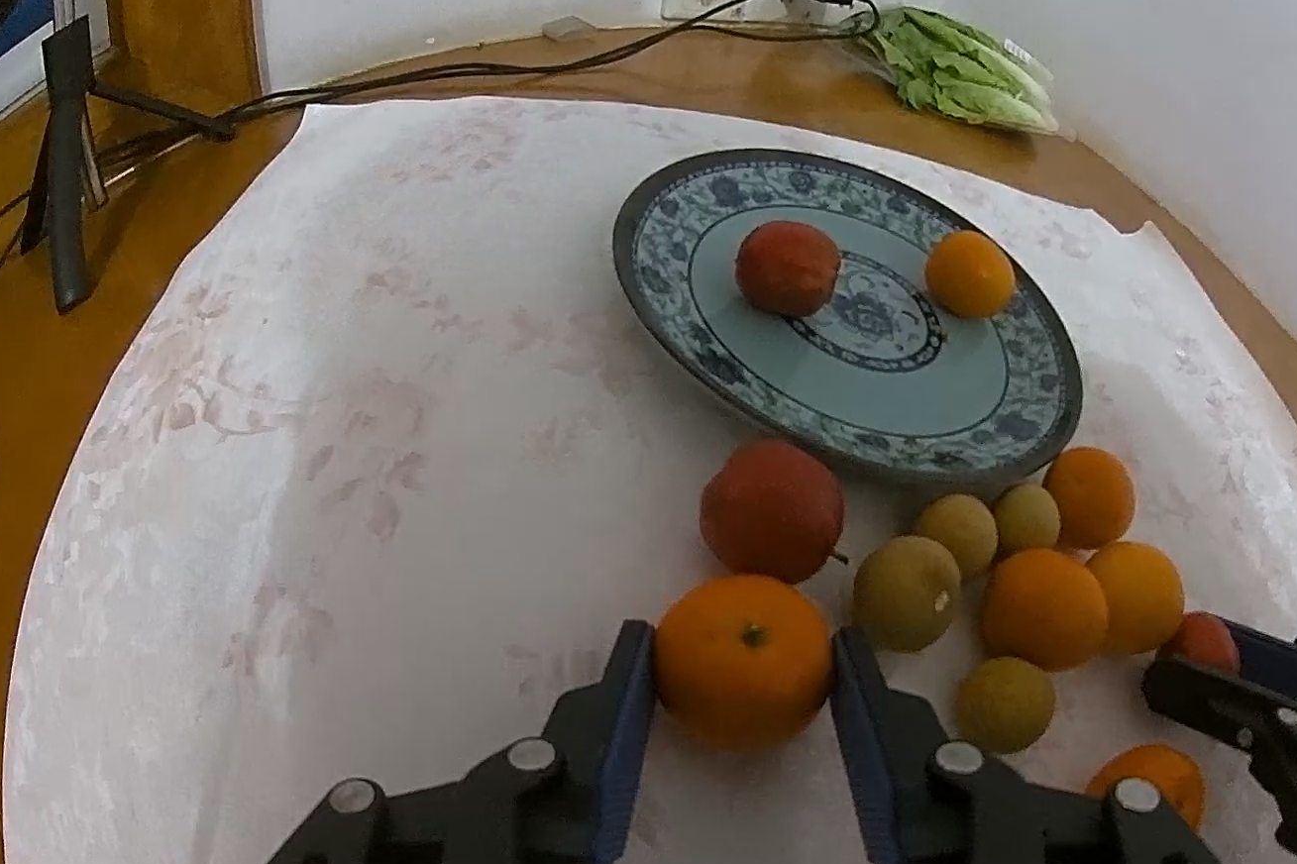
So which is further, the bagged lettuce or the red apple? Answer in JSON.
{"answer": "bagged lettuce"}

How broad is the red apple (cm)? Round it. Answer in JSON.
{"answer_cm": 3}

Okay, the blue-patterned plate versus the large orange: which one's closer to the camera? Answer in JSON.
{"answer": "large orange"}

